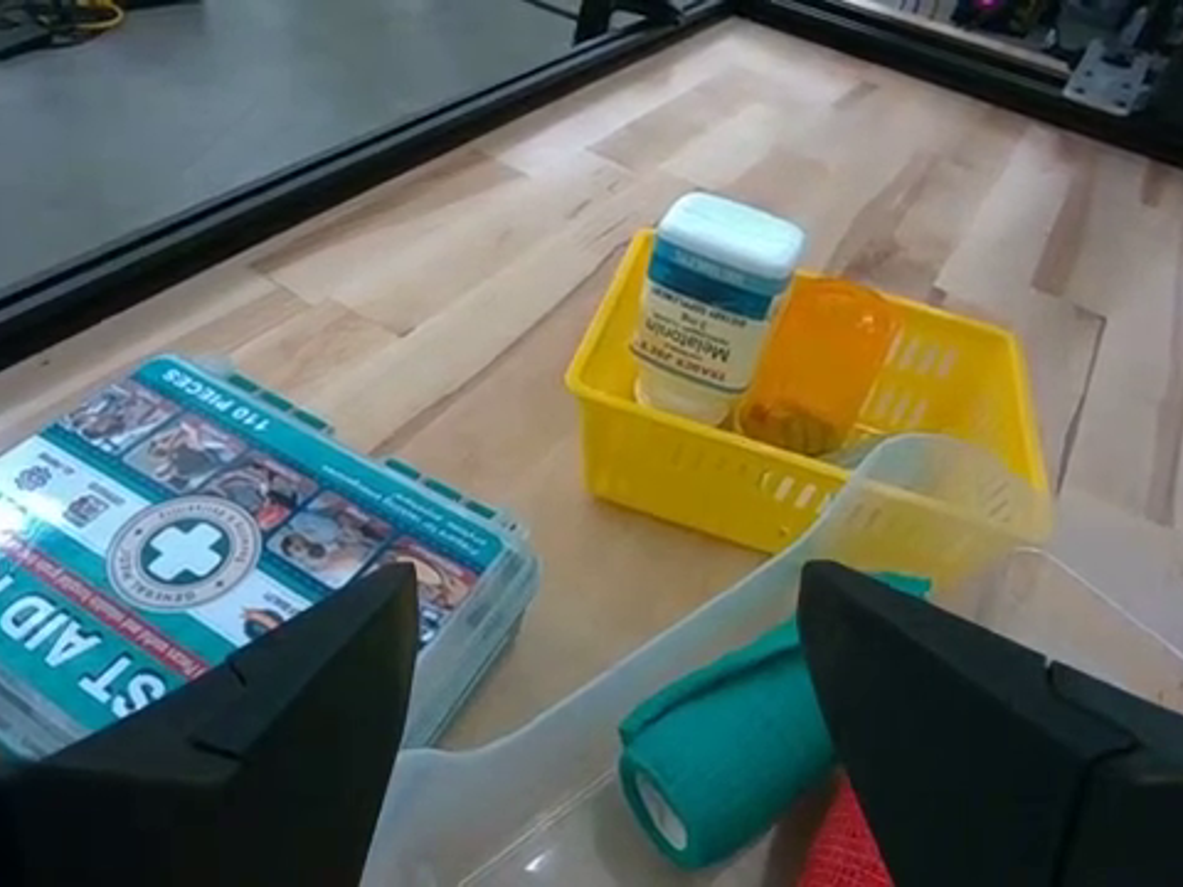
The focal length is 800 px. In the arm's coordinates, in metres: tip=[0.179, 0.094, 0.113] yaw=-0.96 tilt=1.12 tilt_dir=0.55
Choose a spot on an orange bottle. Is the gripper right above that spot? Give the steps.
Orange bottle: at (826, 346)
Going straight down, the gripper lands at: (529, 877)
Offset right in the image ≈ 0.104 m
Offset up in the image ≈ 0.171 m
Image right, in the arm's axes = (cos(yaw), sin(yaw)) = (cos(-0.96), sin(-0.96)) = (0.574, -0.819)
Image up, in the arm's axes = (-sin(yaw), cos(yaw)) = (0.819, 0.574)
Move = offset right × image right + offset up × image up = 0.104 × (0.574, -0.819) + 0.171 × (0.819, 0.574) = (0.200, 0.013) m
Goal = tip + move = (0.179, 0.094) + (0.200, 0.013) = (0.379, 0.107) m
Length of the move = √(0.200² + 0.013²) = 0.200 m
Lined up (within 0.02 m)? 0.200 ≥ 0.02, so no
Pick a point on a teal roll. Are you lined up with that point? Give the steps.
Teal roll: at (723, 762)
Going straight down, the gripper lands at: (529, 877)
Offset right in the image ≈ 0.045 m
Offset up in the image ≈ 0.019 m
Image right, in the arm's axes = (cos(yaw), sin(yaw)) = (cos(-0.96), sin(-0.96)) = (0.574, -0.819)
Image up, in the arm's axes = (-sin(yaw), cos(yaw)) = (0.819, 0.574)
Move = offset right × image right + offset up × image up = 0.045 × (0.574, -0.819) + 0.019 × (0.819, 0.574) = (0.041, -0.026) m
Goal = tip + move = (0.179, 0.094) + (0.041, -0.026) = (0.220, 0.068) m
Length of the move = √(0.041² + (-0.026)²) = 0.049 m
Lined up (within 0.02 m)? 0.049 ≥ 0.02, so no
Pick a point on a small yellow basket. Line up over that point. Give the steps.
Small yellow basket: at (723, 484)
Going straight down, the gripper lands at: (529, 877)
Offset right in the image ≈ 0.059 m
Offset up in the image ≈ 0.111 m
Image right, in the arm's axes = (cos(yaw), sin(yaw)) = (cos(-0.96), sin(-0.96)) = (0.574, -0.819)
Image up, in the arm's axes = (-sin(yaw), cos(yaw)) = (0.819, 0.574)
Move = offset right × image right + offset up × image up = 0.059 × (0.574, -0.819) + 0.111 × (0.819, 0.574) = (0.125, 0.015) m
Goal = tip + move = (0.179, 0.094) + (0.125, 0.015) = (0.304, 0.109) m
Length of the move = √(0.125² + 0.015²) = 0.126 m
Lined up already (within 0.02 m)? 0.126 ≥ 0.02, so no
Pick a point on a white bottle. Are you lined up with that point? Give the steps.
White bottle: at (723, 257)
Going straight down, the gripper lands at: (529, 877)
Offset right in the image ≈ 0.055 m
Offset up in the image ≈ 0.167 m
Image right, in the arm's axes = (cos(yaw), sin(yaw)) = (cos(-0.96), sin(-0.96)) = (0.574, -0.819)
Image up, in the arm's axes = (-sin(yaw), cos(yaw)) = (0.819, 0.574)
Move = offset right × image right + offset up × image up = 0.055 × (0.574, -0.819) + 0.167 × (0.819, 0.574) = (0.168, 0.051) m
Goal = tip + move = (0.179, 0.094) + (0.168, 0.051) = (0.347, 0.145) m
Length of the move = √(0.168² + 0.051²) = 0.176 m
Lined up (within 0.02 m)? 0.176 ≥ 0.02, so no
